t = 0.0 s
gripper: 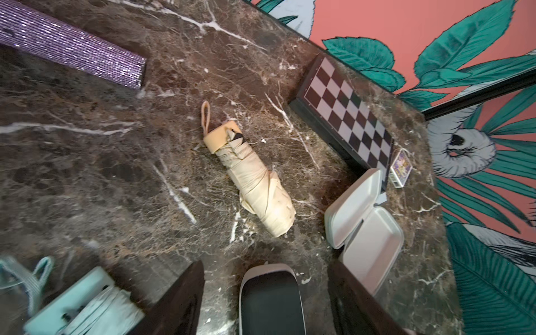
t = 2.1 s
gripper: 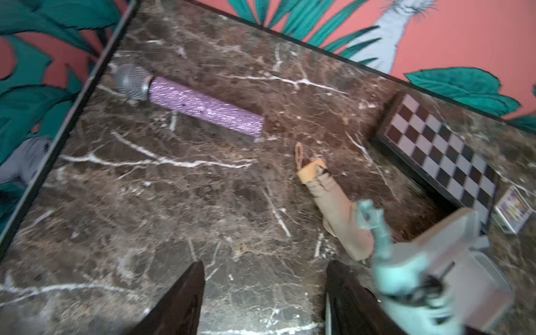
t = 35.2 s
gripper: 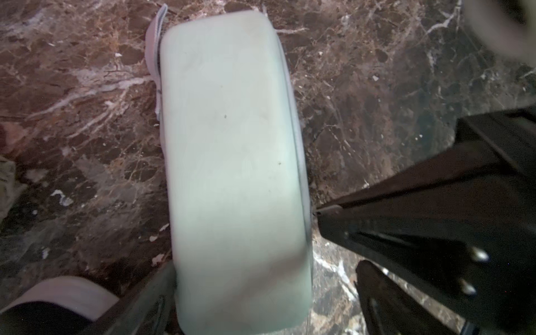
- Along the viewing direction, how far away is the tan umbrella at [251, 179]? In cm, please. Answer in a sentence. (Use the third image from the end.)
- It's about 24 centimetres away.
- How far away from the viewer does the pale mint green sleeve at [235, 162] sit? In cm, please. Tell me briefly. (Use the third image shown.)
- Approximately 10 centimetres.
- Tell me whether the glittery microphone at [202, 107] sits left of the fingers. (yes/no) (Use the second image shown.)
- yes
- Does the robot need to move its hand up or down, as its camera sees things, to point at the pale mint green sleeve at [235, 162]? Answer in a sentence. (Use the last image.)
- That's a move up.
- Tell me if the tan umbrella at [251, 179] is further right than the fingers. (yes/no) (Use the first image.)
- no
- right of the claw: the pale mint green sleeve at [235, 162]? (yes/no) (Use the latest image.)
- no
